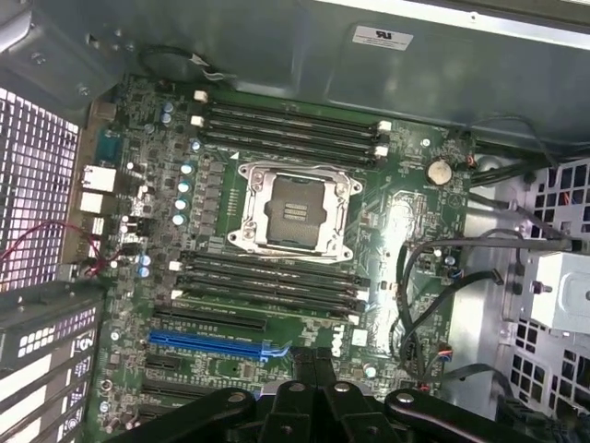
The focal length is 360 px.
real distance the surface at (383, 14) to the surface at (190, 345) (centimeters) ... 26.2
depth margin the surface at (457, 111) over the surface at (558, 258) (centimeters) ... 5.0
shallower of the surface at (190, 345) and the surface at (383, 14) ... surface at (383, 14)
